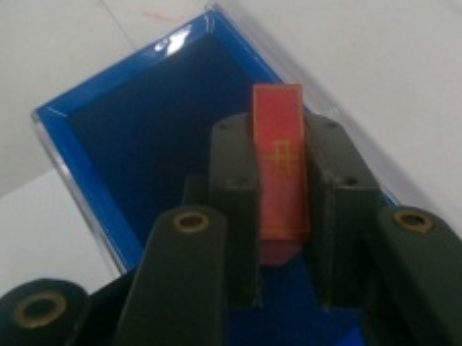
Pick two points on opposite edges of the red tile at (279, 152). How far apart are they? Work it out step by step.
True size ≈ 3.8 cm
Endpoints: (277, 84), (283, 262)
Size in pixels = √((283 − 277)² + (262 − 84)²) = 178 px
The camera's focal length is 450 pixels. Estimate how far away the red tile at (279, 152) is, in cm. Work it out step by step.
Distance from the camera = focal length × true size ÷ size in pixels = 450 × 3.8 ÷ 178 = 9.6 cm
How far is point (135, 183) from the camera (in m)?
0.152
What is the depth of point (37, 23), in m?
0.205
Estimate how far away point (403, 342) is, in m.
0.062
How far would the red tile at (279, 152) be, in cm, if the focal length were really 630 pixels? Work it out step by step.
Distance from the camera = focal length × true size ÷ size in pixels = 630 × 3.8 ÷ 178 = 13.4 cm
